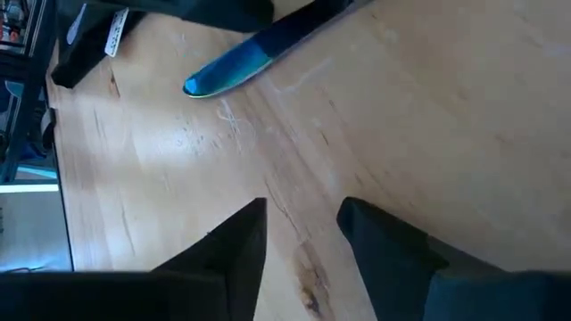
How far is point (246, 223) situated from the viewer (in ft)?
0.256

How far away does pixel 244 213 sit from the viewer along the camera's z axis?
0.086 m

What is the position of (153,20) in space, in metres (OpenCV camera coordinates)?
(-0.086, -0.090, 0.188)

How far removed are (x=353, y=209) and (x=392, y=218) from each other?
18mm

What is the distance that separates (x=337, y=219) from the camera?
11.3 cm

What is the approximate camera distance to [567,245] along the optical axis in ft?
0.239

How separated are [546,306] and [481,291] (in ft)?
0.034

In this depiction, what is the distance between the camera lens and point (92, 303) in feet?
0.108

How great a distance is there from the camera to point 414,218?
94mm

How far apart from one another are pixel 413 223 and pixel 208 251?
0.218ft

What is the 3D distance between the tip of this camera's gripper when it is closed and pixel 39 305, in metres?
0.086

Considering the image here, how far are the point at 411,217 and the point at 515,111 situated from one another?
42 millimetres

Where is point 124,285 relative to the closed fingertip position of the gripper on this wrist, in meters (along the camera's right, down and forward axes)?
(-0.029, -0.004, -0.077)

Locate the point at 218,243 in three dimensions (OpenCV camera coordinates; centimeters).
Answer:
(-1.5, 2.0, 6.6)

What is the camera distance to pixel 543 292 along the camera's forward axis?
0.037m

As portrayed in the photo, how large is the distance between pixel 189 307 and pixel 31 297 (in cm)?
1.7

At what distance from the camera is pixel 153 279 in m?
0.033

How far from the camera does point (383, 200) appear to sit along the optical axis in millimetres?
101

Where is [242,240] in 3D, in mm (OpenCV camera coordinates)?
(-10, 20, 68)
